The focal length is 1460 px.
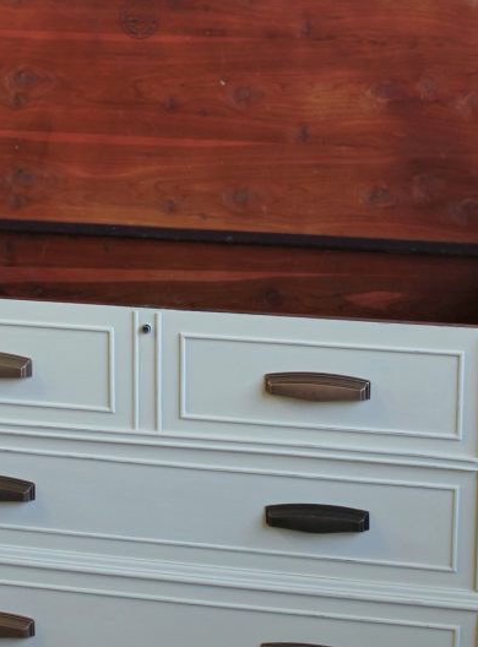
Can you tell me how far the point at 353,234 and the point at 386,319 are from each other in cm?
15

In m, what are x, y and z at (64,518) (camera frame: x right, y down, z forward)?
(-0.24, 0.27, 2.04)

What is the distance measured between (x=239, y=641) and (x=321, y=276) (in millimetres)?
586

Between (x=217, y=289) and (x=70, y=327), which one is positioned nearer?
(x=70, y=327)

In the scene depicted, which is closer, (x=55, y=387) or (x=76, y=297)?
(x=55, y=387)

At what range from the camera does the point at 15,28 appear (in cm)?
226

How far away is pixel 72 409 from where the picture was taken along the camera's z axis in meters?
1.99

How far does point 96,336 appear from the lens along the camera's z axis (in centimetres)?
195

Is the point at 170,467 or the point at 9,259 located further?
the point at 9,259

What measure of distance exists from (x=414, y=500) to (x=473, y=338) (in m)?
0.24

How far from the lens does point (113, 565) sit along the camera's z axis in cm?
204

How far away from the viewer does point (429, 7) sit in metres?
2.12

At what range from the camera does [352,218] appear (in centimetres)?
222

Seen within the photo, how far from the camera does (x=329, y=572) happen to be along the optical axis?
1.98 m

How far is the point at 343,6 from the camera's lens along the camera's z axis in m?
2.15

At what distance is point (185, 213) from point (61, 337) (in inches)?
15.3

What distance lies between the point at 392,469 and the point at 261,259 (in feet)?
1.64

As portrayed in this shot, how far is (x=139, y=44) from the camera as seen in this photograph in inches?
87.9

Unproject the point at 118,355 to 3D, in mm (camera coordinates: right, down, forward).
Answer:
(-162, 44, 1957)

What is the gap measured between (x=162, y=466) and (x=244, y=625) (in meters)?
0.25

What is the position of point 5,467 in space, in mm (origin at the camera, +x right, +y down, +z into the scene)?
(-327, 201, 2037)
